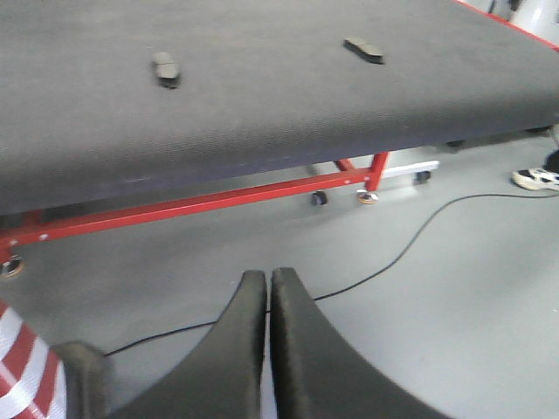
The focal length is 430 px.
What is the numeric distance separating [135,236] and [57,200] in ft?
3.256

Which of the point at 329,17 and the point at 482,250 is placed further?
the point at 482,250

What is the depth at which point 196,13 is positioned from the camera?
91.3cm

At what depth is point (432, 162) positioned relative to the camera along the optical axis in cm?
183.8

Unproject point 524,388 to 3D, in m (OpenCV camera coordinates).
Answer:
(0.696, 0.524, 1.158)

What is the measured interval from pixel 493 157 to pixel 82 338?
6.119 ft

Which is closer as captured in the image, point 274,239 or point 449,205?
point 274,239

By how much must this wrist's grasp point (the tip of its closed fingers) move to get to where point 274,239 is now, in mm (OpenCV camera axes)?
(28, 122, 1273)

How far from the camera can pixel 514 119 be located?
0.751 metres

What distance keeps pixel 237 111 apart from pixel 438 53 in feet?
1.495

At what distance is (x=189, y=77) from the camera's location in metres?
0.696

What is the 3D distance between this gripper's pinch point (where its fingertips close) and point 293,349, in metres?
0.043

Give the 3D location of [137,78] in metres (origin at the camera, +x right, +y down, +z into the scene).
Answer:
(-0.202, -0.180, 0.683)

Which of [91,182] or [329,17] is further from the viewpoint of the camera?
[329,17]

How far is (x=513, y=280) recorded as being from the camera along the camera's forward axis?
144.7cm

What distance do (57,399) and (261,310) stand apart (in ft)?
3.322

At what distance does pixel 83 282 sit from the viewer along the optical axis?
1346 mm

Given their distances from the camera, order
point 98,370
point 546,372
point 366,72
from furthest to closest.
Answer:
point 546,372 > point 98,370 > point 366,72

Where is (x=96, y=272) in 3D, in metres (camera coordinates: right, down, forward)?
(-0.536, 0.253, 1.376)

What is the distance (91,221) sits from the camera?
1.326m

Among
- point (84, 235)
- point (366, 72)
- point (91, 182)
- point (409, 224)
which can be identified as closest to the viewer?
point (91, 182)

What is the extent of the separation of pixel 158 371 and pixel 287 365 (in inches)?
42.31

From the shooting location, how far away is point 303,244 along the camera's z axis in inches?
54.47

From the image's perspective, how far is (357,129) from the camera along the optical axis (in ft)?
2.141

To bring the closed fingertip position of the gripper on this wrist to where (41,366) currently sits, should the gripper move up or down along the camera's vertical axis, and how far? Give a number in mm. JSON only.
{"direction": "down", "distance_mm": 320}

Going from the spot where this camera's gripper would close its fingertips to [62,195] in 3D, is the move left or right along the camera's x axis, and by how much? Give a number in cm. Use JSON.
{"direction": "left", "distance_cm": 25.8}

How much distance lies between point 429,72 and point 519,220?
3.931ft
